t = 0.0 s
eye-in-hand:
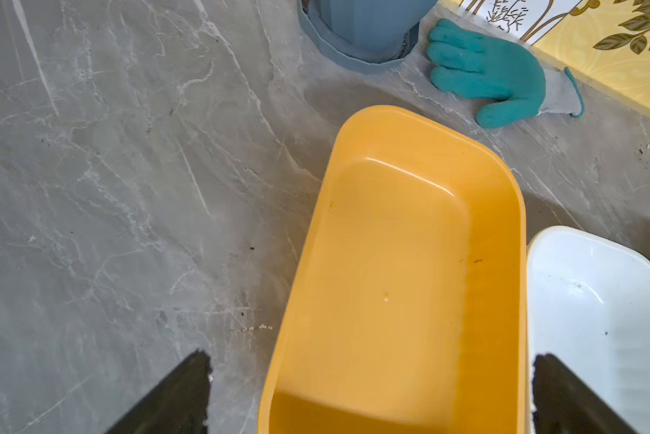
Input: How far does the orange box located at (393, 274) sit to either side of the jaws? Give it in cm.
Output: 2.3 centimeters to the right.
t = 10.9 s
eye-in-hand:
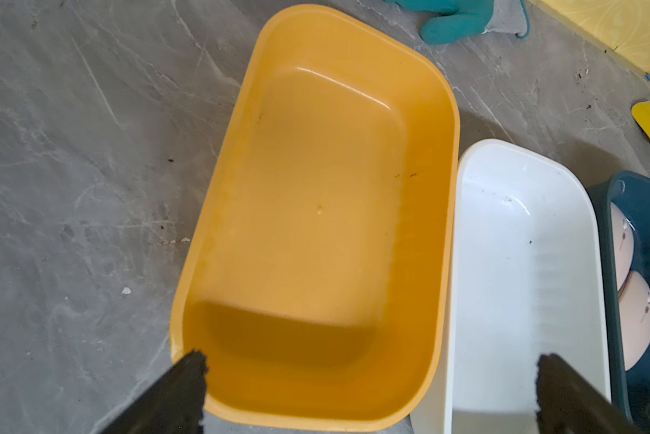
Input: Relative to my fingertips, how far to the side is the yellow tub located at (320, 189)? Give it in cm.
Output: 3.6 centimeters to the left.
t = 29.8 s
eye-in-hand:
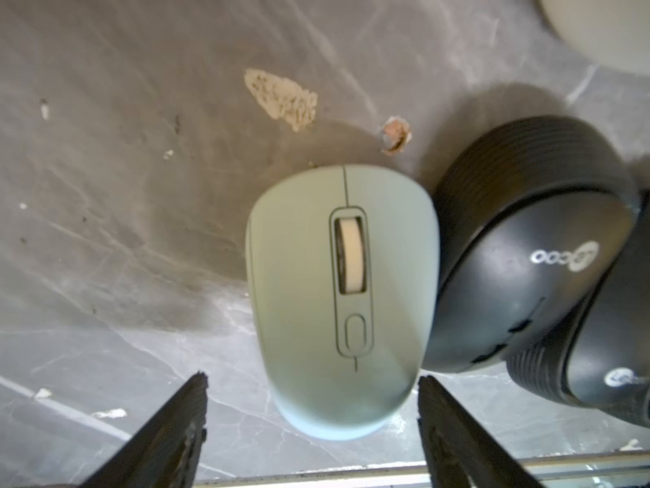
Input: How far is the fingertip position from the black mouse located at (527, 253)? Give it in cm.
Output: Around 7.9 centimeters.
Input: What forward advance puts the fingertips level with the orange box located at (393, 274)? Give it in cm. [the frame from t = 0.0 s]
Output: Around 16.9 centimeters.
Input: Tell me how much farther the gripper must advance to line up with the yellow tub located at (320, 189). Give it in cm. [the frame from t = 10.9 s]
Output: Around 19.1 centimeters.
